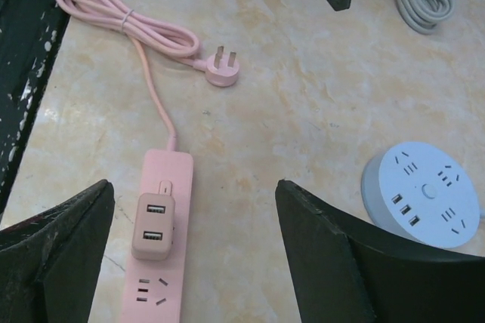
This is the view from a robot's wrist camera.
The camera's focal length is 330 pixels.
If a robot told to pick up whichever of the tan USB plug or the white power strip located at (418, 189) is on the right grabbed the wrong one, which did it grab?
the tan USB plug
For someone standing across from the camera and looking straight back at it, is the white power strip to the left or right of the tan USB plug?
left
